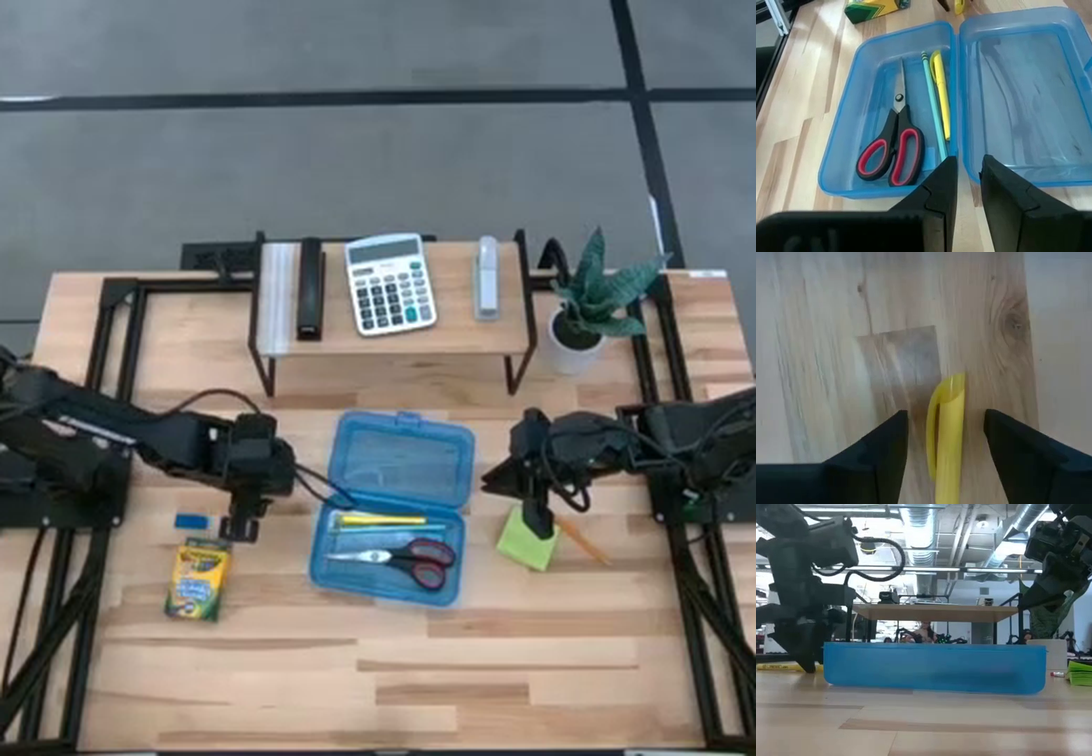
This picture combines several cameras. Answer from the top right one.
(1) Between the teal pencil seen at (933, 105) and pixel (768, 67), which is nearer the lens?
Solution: The teal pencil seen at (933, 105)
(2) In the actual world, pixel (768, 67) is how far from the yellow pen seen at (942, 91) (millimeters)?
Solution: 381 millimeters
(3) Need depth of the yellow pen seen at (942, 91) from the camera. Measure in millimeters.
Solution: 270 millimeters
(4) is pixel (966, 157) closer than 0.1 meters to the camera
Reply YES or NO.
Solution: NO
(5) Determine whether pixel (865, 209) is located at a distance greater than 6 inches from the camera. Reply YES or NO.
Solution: YES
